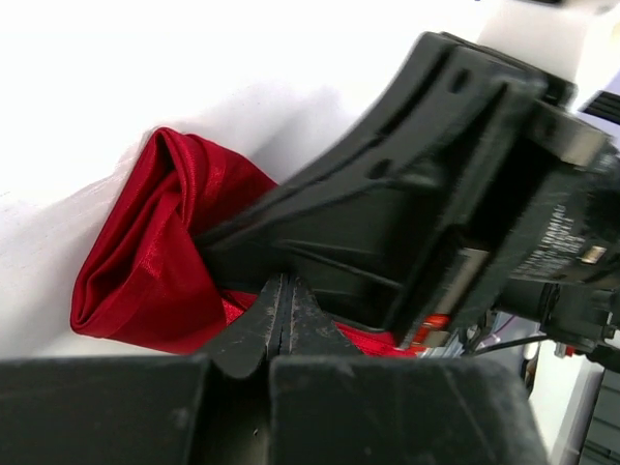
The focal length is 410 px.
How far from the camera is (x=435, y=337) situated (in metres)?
0.148

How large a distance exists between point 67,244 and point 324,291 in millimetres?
91

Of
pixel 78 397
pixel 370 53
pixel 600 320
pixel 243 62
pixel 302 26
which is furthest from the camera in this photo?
pixel 600 320

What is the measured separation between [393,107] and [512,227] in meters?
0.054

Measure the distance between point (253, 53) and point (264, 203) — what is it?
2.93 inches

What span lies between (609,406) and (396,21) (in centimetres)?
233.8

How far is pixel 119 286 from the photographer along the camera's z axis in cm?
14.3

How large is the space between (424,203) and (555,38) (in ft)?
0.204

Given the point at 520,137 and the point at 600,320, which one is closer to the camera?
the point at 520,137

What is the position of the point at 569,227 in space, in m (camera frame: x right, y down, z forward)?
(0.090, -0.002, 0.140)

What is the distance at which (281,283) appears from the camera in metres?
0.132

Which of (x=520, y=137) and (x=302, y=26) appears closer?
(x=520, y=137)

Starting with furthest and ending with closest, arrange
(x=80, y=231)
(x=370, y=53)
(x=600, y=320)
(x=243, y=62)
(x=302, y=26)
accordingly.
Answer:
(x=600, y=320)
(x=370, y=53)
(x=302, y=26)
(x=243, y=62)
(x=80, y=231)

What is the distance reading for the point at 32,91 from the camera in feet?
0.388

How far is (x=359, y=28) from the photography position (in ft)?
0.743

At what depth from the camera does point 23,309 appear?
128 mm

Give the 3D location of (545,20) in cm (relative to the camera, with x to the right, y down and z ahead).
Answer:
(7.4, -6.6, 12.6)

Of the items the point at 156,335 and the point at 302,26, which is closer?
the point at 156,335

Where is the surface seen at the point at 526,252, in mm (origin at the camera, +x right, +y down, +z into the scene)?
(69, 6, 129)

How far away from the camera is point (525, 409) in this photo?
3.1 centimetres

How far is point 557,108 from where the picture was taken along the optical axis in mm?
111

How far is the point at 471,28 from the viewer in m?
0.336

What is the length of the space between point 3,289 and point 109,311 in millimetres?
31
